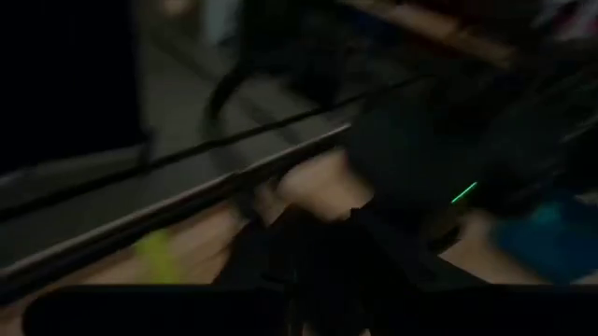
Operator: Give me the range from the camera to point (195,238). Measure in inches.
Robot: 14.2 in
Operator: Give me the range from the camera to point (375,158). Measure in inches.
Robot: 5.9 in
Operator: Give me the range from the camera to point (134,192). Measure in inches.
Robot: 57.5 in
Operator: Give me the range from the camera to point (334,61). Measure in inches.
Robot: 92.4 in
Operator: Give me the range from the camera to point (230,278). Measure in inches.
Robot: 2.4 in
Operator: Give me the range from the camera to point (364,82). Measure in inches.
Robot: 126.7 in
